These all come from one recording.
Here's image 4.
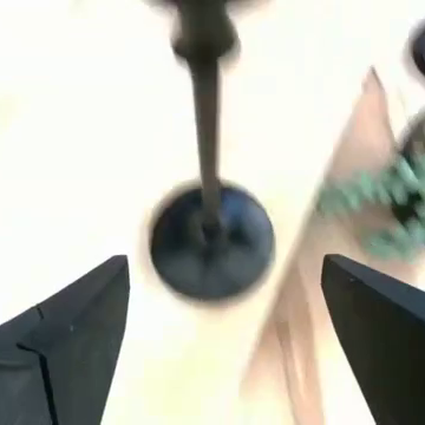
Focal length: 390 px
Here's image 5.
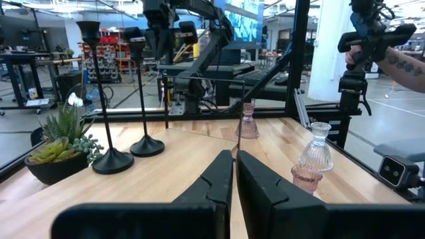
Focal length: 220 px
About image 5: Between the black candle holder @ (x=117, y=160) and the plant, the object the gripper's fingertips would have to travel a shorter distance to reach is the black candle holder.
